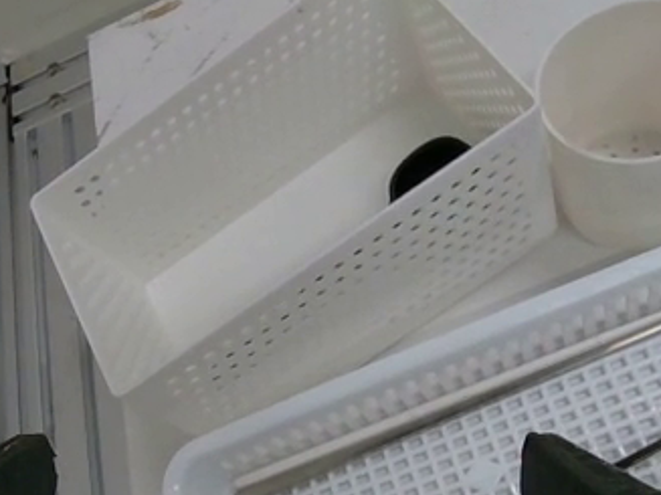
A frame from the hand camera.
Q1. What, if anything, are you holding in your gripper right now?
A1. Nothing that can be seen.

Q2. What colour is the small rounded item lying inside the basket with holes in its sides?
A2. The small rounded item is black.

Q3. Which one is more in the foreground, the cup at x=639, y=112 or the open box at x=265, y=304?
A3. open box

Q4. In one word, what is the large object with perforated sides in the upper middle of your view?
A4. Basket

